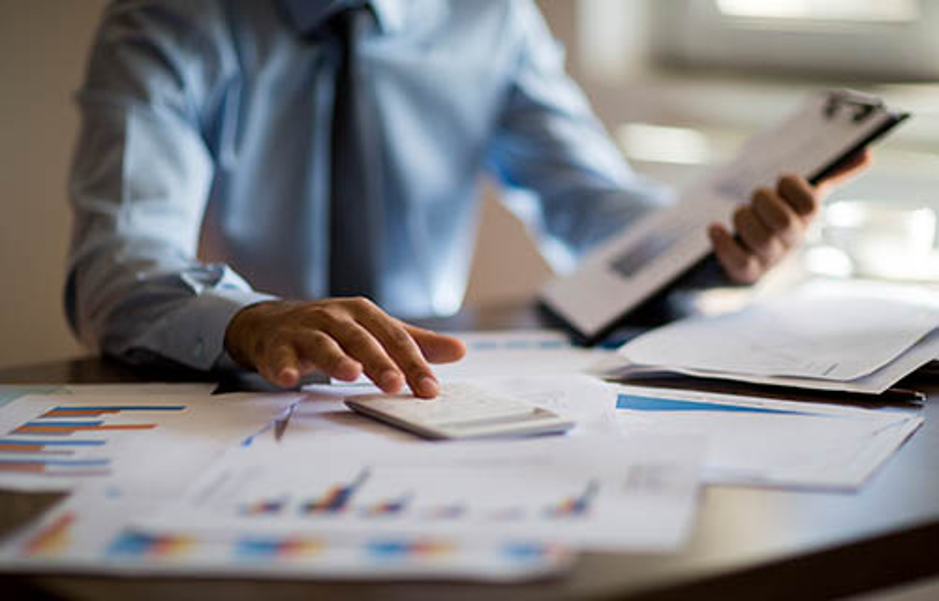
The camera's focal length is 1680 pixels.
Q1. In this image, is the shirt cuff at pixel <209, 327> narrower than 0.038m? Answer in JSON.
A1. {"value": false}

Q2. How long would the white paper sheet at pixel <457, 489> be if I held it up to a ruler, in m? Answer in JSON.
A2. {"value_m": 0.292}

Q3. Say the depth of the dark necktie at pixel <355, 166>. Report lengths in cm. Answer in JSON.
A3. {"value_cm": 155.1}

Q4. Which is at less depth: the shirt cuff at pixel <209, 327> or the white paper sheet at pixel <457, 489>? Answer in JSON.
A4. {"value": "white paper sheet"}

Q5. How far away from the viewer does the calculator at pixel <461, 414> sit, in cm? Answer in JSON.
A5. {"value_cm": 101.0}

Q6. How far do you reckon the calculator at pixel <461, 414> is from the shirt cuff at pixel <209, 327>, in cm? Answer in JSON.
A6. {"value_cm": 24.7}

